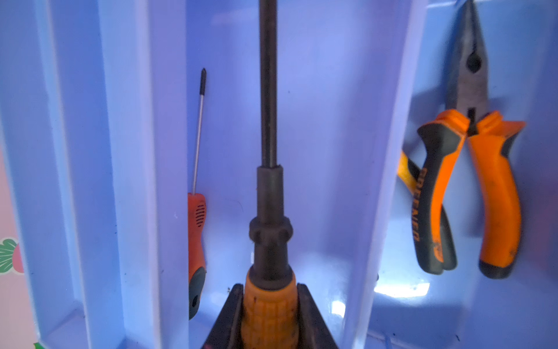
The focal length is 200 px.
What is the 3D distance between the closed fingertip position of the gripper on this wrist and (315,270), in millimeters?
32

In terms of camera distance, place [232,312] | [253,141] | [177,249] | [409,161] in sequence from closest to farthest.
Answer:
1. [232,312]
2. [177,249]
3. [253,141]
4. [409,161]

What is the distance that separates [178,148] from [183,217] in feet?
0.099

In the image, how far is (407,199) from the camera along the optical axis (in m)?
0.154

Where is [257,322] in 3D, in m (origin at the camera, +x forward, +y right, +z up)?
(0.066, -0.004, -0.044)

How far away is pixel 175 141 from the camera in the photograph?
0.081 meters

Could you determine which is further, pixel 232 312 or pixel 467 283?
pixel 467 283

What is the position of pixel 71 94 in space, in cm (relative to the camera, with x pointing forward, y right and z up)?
(9.3, -9.6, 4.0)

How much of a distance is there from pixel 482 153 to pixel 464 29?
73mm

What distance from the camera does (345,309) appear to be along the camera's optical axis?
0.107 m

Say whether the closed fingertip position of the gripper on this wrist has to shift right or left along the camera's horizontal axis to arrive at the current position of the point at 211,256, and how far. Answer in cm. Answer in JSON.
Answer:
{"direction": "left", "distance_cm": 4.1}

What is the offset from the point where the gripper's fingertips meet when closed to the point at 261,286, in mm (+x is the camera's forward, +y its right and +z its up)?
(-26, -2, 17)

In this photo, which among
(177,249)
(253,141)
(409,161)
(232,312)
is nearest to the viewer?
(232,312)

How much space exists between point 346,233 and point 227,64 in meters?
0.110

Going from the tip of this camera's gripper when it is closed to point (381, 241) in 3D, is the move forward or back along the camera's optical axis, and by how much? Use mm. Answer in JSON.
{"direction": "back", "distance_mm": 18}

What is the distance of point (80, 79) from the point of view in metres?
0.095

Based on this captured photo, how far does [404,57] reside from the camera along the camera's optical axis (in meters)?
0.065

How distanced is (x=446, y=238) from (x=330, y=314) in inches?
3.80

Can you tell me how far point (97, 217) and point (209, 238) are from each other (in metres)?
0.063

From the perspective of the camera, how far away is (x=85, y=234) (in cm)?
10.6

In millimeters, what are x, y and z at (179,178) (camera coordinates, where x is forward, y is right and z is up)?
(85, -40, 2)

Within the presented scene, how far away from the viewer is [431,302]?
0.159m

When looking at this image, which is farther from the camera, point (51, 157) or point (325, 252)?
point (51, 157)

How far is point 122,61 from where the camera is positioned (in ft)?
0.312

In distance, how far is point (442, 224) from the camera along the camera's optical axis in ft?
0.438

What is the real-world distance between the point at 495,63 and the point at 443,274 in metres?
0.142

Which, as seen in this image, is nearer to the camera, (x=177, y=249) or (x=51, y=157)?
(x=177, y=249)
